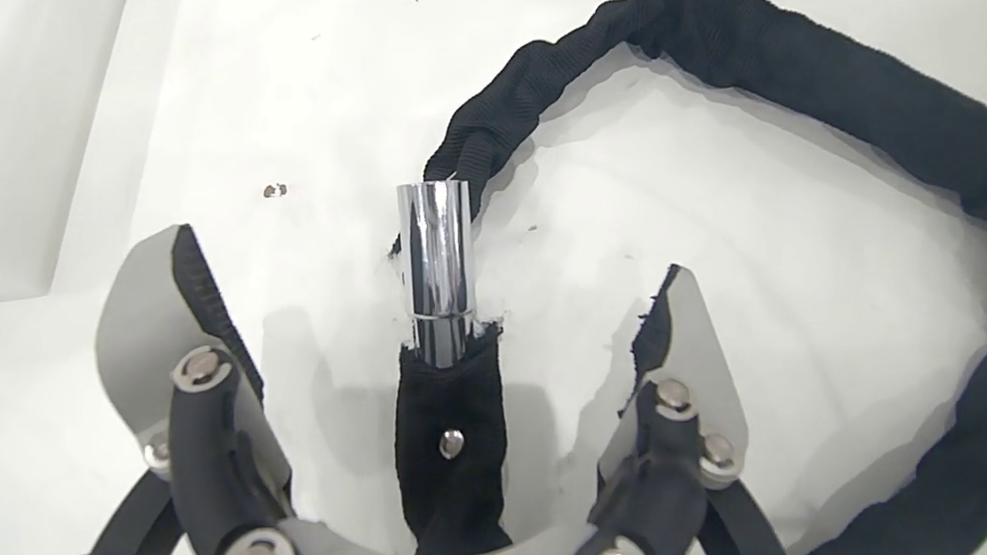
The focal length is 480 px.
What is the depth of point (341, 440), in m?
0.138
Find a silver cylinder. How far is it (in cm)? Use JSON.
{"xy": [438, 271], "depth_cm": 11.6}
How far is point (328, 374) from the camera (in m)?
0.146
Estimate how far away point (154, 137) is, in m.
0.196
